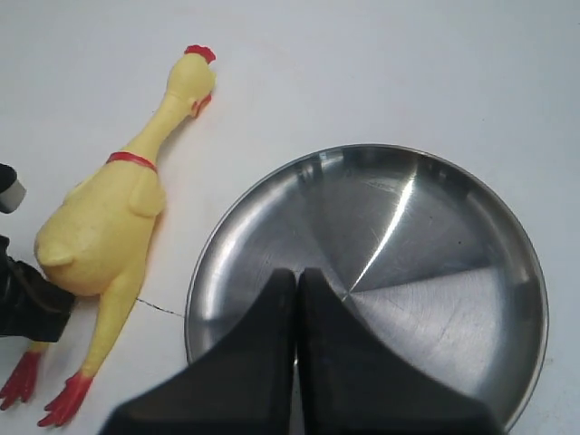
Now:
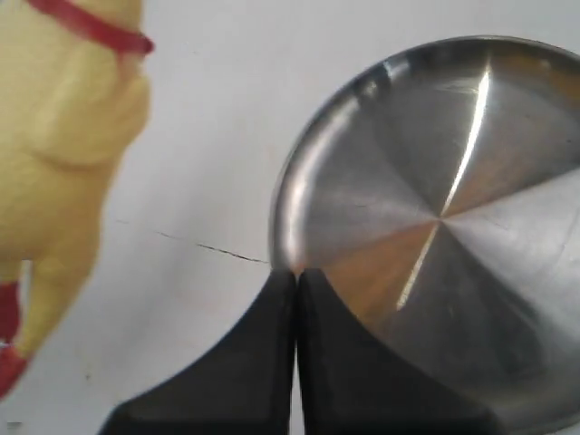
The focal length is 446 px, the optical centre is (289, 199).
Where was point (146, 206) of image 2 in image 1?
hidden
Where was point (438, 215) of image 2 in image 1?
[347, 289]
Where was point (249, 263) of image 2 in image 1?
[162, 313]
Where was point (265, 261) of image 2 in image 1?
[179, 313]
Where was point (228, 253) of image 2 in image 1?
[147, 298]
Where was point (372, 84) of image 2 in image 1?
[309, 168]
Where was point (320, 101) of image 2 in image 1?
[263, 173]
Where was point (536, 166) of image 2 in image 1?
[433, 260]
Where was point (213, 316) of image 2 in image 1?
[116, 361]
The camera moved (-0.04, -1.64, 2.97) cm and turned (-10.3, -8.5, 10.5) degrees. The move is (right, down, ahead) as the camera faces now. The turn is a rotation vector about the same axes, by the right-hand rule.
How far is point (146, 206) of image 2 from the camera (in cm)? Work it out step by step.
In image 1: hidden, so can't triangulate
Estimated depth: about 46.2 cm
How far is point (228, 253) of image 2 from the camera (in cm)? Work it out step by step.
In image 1: (147, 298)
Lens distortion: small
With the camera's turn undone = (147, 298) rotated by (10.3, 8.5, -10.5) degrees = (232, 232)
Parallax in y = 232 - 253 = -21 px
Pixels from centre = 232 - 199 = 33 px
Depth = (focal length * move down - pixels from centre * move ahead) / parallax = (446 * (-1.64) - 33 * 2.97) / (-21) = (-731.44 - 98.01) / (-21) = -829.45 / (-21) = 39.5 cm
